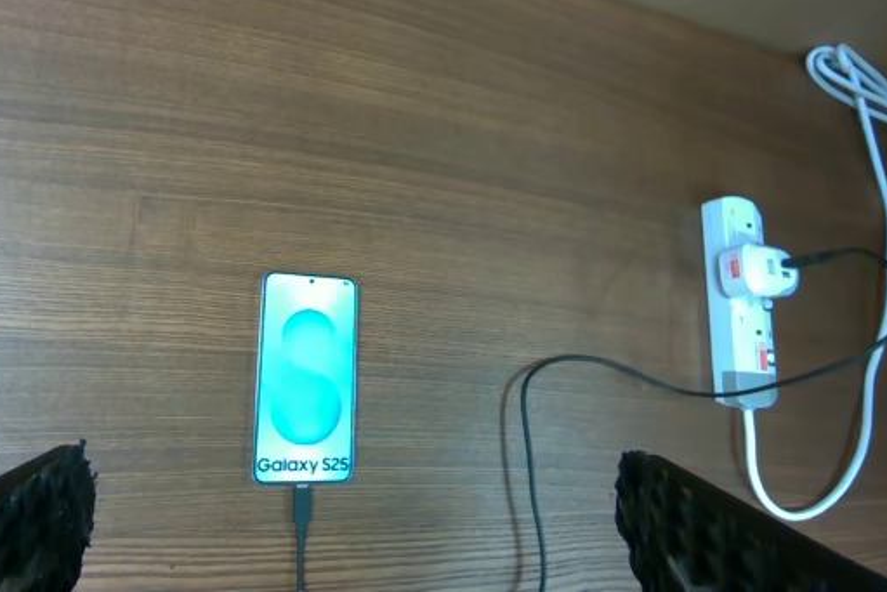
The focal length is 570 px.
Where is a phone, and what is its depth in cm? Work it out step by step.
Pixel: (304, 436)
Opposite edges: (303, 481), (308, 275)
Apparent size = sqrt((308 - 303)^2 + (481 - 275)^2) = 206 px
Actual size ≈ 14.4 cm
Distance = focal length * actual size / apparent size = 570 * 14.4 / 206 = 39.8 cm
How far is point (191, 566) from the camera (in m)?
0.358
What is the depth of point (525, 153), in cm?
50.9
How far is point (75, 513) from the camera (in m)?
0.091
